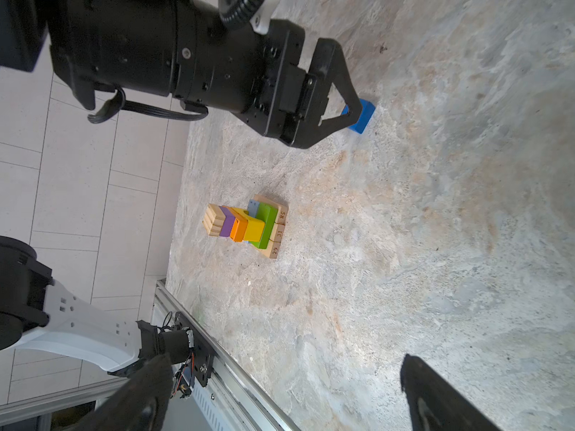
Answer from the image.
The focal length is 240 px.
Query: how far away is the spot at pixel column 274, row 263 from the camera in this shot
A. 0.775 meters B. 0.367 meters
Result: B
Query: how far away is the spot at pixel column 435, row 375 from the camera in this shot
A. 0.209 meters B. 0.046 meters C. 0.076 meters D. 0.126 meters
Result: C
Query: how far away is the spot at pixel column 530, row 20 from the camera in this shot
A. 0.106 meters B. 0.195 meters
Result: B
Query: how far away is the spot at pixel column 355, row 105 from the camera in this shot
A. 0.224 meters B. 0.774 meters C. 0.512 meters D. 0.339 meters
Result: A
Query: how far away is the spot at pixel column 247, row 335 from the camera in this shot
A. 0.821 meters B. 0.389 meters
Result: B
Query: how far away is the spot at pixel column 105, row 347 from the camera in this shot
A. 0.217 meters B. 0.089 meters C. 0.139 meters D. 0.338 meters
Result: D
